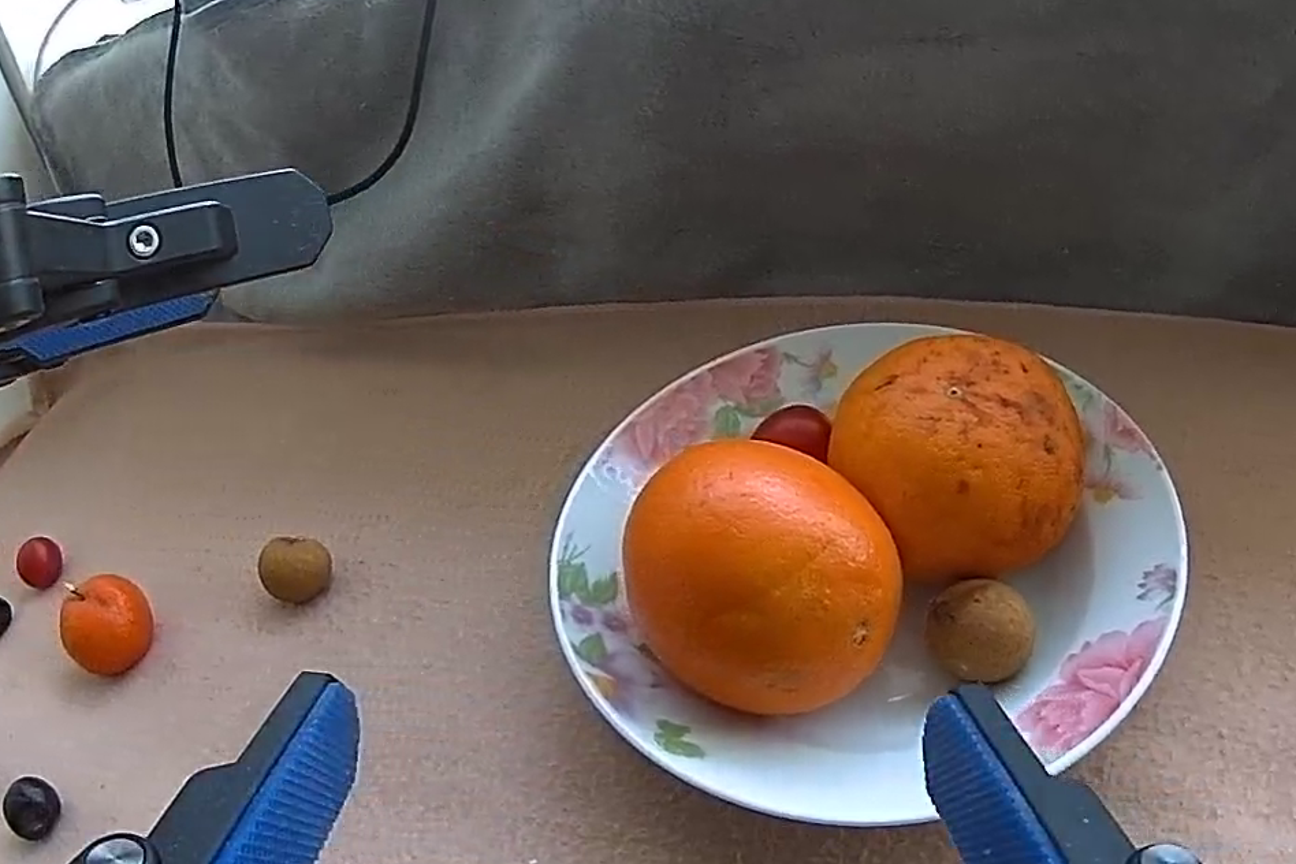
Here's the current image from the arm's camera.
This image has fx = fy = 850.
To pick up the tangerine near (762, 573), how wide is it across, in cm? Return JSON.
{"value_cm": 6.9}

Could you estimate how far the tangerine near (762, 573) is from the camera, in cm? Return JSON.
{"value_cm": 17.9}

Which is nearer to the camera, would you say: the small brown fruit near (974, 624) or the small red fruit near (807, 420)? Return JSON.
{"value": "small brown fruit"}

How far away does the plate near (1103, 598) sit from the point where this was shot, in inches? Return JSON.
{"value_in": 7.7}

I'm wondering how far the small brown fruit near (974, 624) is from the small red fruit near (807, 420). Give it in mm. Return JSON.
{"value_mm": 86}

